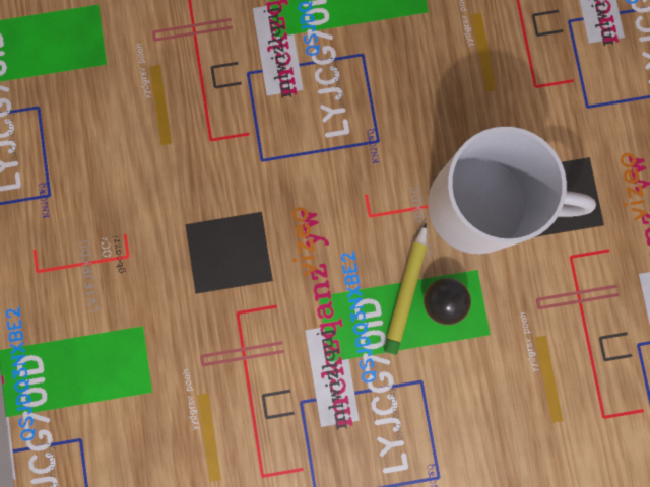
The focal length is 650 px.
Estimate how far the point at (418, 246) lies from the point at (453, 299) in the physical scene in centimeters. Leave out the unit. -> 5.9
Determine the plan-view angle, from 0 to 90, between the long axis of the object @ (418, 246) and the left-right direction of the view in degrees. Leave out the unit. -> 74
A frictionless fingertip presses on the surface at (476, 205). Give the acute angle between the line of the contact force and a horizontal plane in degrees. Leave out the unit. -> 90
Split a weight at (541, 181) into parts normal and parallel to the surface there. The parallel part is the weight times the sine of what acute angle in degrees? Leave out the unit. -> 90
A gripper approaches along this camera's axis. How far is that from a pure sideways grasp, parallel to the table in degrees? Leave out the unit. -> 84
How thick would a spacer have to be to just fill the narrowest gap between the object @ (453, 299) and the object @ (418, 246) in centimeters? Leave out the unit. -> 1.0
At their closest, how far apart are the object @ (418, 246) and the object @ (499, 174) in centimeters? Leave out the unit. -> 0.6
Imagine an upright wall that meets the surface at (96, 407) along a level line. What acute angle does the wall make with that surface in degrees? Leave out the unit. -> 90
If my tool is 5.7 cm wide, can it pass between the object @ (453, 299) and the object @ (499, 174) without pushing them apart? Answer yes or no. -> No.
